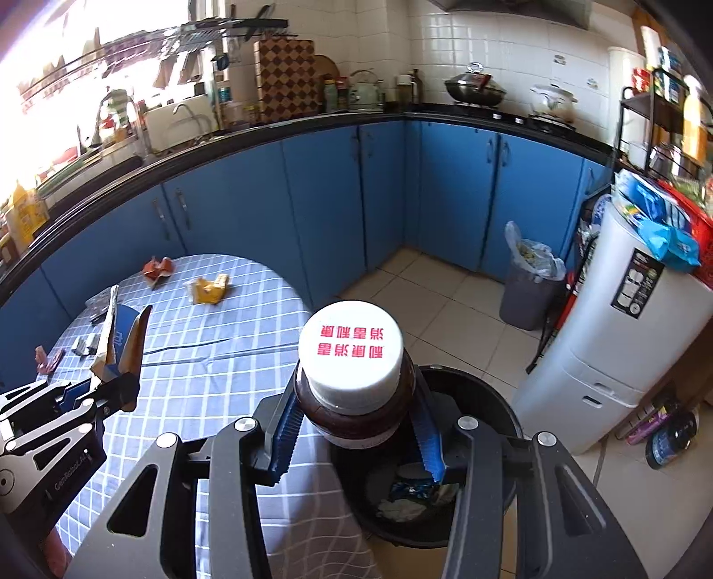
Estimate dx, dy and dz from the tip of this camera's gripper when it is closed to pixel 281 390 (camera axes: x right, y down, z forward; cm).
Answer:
(-7.2, 4.6, 11.4)

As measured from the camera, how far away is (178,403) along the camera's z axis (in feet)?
0.751

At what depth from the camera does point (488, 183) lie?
1011 mm

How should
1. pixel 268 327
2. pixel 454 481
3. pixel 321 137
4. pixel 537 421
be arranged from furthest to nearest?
pixel 321 137, pixel 537 421, pixel 268 327, pixel 454 481

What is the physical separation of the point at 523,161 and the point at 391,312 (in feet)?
2.869

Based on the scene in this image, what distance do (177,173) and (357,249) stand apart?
0.829 meters

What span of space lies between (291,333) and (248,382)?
74 mm

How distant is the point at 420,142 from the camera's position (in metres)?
1.105

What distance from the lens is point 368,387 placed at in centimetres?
6.6

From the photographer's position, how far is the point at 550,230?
935mm

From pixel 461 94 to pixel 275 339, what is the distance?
1409 mm

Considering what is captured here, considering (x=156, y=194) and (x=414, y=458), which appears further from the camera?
(x=156, y=194)

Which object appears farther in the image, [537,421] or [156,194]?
[537,421]

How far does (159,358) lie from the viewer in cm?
27.4

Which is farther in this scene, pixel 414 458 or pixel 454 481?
pixel 414 458

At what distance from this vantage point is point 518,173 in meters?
0.897

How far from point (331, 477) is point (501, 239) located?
124.1 centimetres

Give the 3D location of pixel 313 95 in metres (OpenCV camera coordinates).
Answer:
(-0.206, -1.004, 1.040)

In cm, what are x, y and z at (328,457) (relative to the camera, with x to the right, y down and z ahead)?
(-2.3, 12.9, 20.2)

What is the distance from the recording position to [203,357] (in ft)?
0.903

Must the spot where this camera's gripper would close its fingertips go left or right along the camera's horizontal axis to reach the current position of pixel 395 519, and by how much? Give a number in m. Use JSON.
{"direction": "right", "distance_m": 0.065}

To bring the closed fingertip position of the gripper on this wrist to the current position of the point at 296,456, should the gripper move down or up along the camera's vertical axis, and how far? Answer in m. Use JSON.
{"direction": "down", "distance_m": 0.088}

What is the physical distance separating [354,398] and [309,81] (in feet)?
4.671

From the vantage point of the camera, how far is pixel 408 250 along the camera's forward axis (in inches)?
60.43

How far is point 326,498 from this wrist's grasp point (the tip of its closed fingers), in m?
0.134

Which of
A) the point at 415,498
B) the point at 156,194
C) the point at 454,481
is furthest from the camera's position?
the point at 156,194

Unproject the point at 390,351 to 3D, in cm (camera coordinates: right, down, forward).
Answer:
(0.9, 1.3, 7.2)
